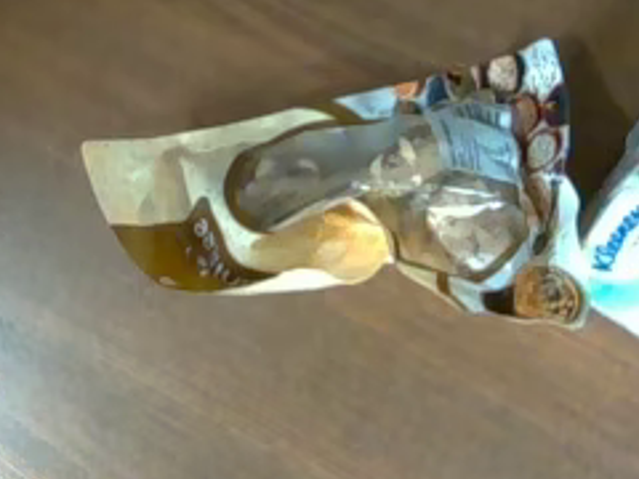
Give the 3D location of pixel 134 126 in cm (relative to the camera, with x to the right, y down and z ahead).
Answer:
(-9.5, -5.8, 43.3)

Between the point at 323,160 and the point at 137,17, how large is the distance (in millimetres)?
132

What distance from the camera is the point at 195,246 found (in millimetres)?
387

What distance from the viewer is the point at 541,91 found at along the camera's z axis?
1.303ft

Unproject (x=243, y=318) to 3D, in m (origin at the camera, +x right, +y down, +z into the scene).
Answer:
(-0.038, 0.037, 0.423)

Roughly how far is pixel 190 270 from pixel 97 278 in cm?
7.6

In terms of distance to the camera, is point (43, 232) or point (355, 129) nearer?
point (355, 129)

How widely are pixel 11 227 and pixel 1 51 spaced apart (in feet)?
0.314

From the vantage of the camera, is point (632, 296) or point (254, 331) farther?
point (254, 331)

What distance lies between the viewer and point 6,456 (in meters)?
0.434

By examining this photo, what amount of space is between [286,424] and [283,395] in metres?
0.014

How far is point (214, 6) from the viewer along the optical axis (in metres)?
0.431

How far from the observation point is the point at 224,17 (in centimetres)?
43.0

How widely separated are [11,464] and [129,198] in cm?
15.5

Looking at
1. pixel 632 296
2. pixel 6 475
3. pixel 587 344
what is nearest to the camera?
pixel 632 296

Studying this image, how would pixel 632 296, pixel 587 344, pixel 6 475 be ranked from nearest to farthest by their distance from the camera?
1. pixel 632 296
2. pixel 587 344
3. pixel 6 475

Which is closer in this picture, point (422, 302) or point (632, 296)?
point (632, 296)

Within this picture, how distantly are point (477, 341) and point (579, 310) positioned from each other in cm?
7.6

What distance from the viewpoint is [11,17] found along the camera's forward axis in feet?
1.458

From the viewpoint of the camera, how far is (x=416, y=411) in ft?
1.350

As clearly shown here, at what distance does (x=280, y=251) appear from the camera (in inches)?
14.38

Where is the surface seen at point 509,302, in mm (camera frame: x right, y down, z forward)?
(72, 23, 346)

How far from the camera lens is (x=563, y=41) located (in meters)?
0.410
